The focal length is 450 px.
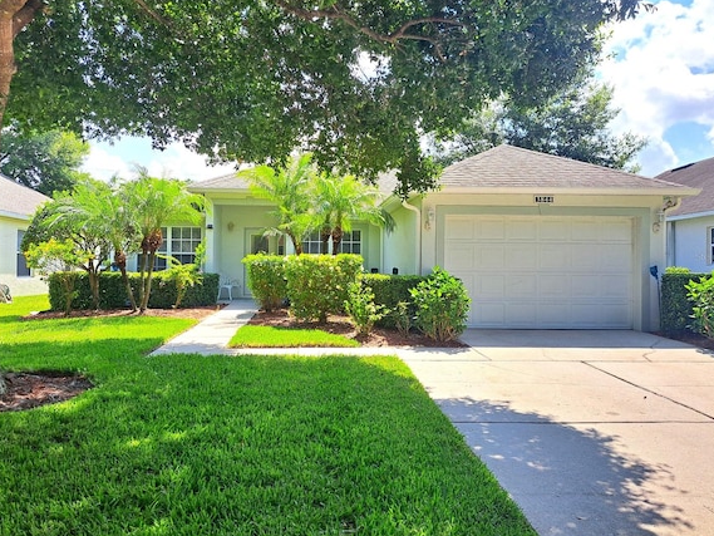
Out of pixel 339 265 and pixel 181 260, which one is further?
pixel 181 260

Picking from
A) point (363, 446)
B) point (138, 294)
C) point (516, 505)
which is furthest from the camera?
point (138, 294)

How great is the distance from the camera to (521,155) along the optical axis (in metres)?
11.7

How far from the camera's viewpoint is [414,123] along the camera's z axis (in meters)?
6.33

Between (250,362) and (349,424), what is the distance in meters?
2.70

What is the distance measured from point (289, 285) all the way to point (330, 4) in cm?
611

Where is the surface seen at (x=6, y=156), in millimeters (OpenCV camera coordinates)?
(-20532, -6547, 25508)

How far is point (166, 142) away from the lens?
23.2 ft

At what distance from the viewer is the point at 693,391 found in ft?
18.6

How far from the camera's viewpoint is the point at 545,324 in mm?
10248

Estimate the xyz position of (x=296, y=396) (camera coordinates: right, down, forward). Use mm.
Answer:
(-653, 1376, 4866)

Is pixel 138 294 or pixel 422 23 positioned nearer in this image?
pixel 422 23

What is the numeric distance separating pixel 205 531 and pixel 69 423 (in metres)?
2.21

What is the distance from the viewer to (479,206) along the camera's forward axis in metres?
9.76

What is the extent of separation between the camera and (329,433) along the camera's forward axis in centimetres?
387

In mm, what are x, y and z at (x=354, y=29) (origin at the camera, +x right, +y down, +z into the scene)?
(-33, -2871, 5345)

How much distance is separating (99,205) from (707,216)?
17.2m

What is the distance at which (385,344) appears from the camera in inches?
321

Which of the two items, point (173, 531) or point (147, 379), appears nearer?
point (173, 531)

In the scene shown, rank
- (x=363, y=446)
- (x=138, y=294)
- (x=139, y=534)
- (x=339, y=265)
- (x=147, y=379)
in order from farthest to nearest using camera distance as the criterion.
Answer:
(x=138, y=294), (x=339, y=265), (x=147, y=379), (x=363, y=446), (x=139, y=534)

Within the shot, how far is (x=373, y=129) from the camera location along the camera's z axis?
21.9ft

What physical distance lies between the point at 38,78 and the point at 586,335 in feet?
33.5

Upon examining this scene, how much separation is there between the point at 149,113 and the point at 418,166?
4.35m
